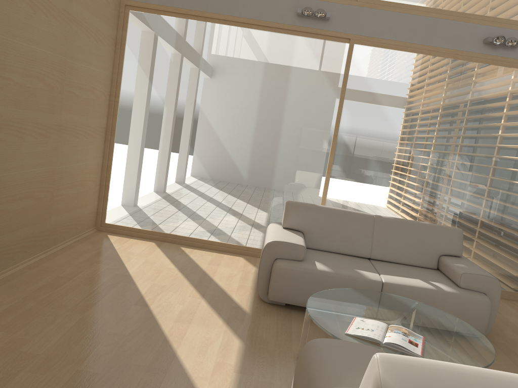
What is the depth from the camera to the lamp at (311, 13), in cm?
489.4
